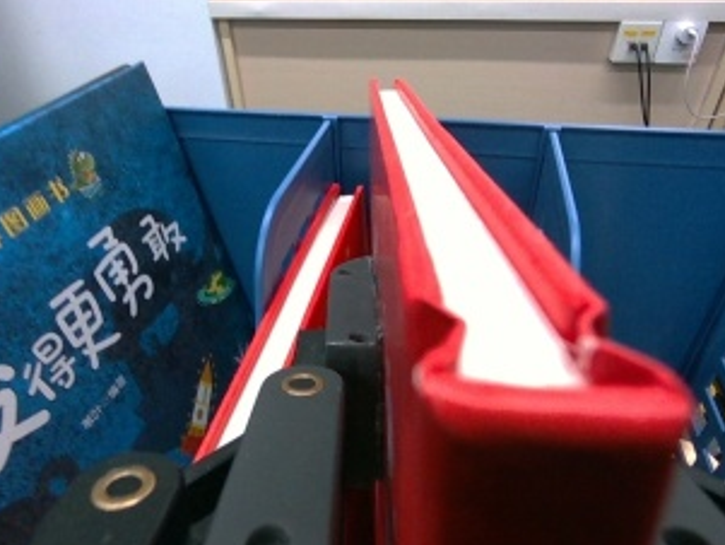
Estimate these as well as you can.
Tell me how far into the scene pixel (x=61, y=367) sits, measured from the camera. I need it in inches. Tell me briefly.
From the lens, pixel (x=61, y=367) is about 6.5 inches away.
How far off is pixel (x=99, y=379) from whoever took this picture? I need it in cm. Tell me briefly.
Measured from the camera, pixel (x=99, y=379) is 17.9 centimeters away.
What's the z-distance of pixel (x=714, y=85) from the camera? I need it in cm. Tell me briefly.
From the viewpoint of this photo, pixel (x=714, y=85) is 117.3 centimeters away.
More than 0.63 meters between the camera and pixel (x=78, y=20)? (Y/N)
Y
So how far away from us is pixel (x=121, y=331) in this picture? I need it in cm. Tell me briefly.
The camera sees pixel (x=121, y=331) at a depth of 18.8 centimeters.
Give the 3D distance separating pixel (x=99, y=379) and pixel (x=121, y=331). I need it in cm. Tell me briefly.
Straight-line distance, pixel (x=99, y=379) to pixel (x=121, y=331): 1.8 centimeters.
